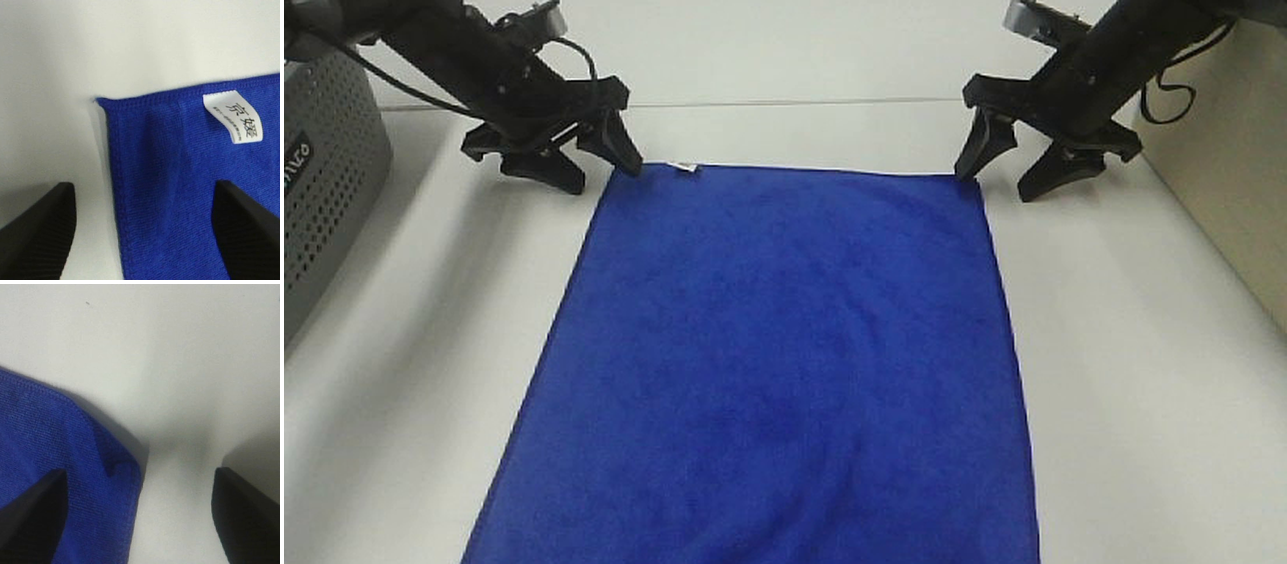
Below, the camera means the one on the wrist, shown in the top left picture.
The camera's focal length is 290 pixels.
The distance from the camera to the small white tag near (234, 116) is 14.6 centimetres.
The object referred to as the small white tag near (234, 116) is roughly 3.3 centimetres long.
